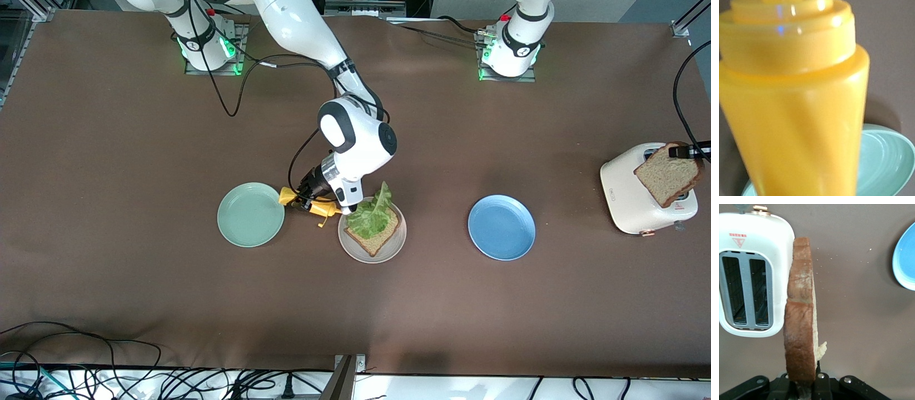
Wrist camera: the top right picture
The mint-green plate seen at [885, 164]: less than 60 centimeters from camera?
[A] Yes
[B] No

[A] Yes

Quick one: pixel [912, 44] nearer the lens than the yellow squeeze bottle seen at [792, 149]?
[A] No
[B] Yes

[A] No

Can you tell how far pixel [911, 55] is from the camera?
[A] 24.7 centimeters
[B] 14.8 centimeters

[A] 24.7 centimeters

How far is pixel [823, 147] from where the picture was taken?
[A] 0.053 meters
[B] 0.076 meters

[B] 0.076 meters

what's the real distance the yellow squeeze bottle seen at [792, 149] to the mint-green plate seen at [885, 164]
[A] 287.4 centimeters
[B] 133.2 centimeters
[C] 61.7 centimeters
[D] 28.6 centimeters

[D] 28.6 centimeters

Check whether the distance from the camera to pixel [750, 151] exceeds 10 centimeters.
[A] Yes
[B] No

[B] No

